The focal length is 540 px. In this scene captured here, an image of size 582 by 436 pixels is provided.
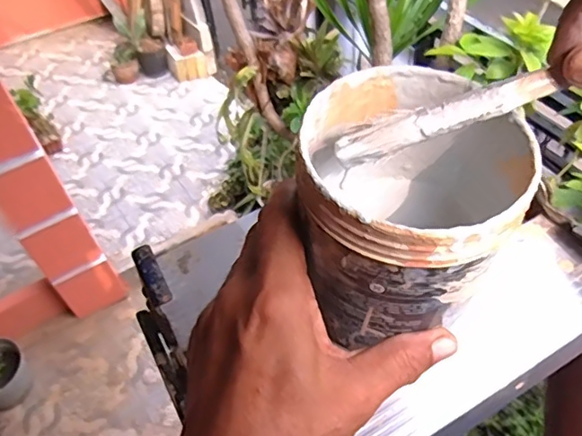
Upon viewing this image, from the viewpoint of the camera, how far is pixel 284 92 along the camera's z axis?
6.663ft

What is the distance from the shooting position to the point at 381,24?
4.318ft

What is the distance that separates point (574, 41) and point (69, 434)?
2.54 metres

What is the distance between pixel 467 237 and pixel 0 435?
2.47m

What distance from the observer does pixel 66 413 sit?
92.43 inches

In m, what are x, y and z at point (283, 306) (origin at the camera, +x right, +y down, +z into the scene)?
(-0.003, 0.039, 0.234)

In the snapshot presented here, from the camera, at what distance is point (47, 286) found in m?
2.58

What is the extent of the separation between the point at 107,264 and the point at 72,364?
54.0 cm

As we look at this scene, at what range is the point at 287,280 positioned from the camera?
0.24 m

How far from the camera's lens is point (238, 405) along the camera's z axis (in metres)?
0.23

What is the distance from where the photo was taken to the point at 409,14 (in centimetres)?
174.2

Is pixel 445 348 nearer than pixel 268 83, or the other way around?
pixel 445 348

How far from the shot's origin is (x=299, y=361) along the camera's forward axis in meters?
0.23

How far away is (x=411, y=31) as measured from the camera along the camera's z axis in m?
1.81

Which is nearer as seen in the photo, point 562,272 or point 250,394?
point 250,394

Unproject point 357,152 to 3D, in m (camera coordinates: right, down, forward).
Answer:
(0.029, -0.029, 0.240)

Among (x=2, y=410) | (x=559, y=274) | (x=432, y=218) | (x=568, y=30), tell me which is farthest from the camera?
(x=2, y=410)

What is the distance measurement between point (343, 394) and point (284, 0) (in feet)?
6.41

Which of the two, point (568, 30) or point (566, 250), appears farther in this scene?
point (566, 250)

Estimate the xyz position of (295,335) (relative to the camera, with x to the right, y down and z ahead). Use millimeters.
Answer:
(2, 51, 234)

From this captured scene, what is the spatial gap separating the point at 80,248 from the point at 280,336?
7.639ft

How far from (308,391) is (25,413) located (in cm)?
245.3

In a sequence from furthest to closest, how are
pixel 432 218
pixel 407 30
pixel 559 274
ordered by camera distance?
pixel 407 30
pixel 559 274
pixel 432 218
